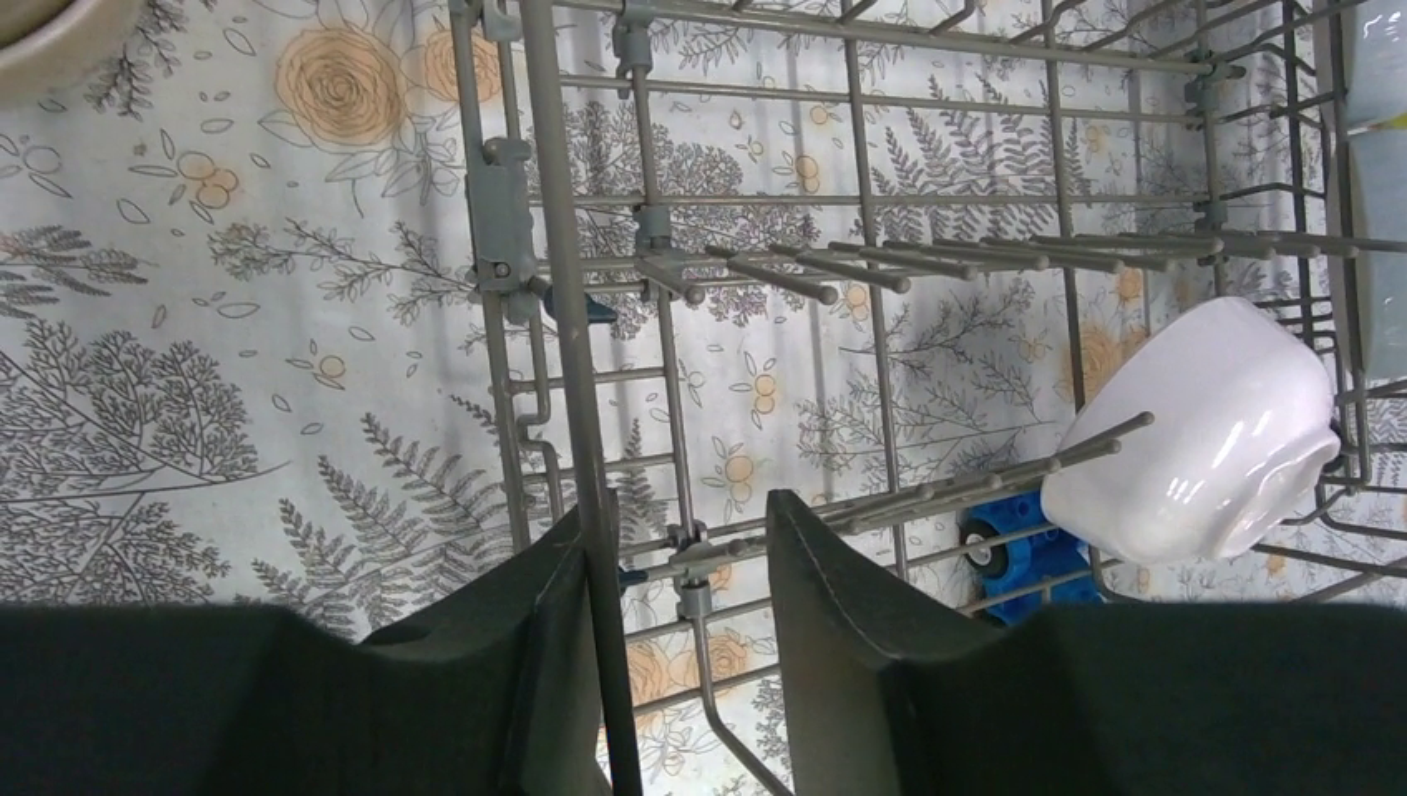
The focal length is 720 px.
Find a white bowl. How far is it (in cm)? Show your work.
Pixel: (1208, 476)
Endpoints: (1105, 550), (1297, 340)
Apparent size = sqrt((1297 - 1105)**2 + (550 - 340)**2) = 285 px
True size ~ 9.7 cm
Distance = focal length * true size / apparent size = 720 * 9.7 / 285 = 24.5 cm
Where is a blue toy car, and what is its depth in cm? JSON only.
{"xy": [1042, 556], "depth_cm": 33.3}
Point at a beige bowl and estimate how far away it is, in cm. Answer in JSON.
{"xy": [60, 33], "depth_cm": 15.9}
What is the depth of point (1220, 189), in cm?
41.2
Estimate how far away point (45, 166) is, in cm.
20.5
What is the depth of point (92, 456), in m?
0.211
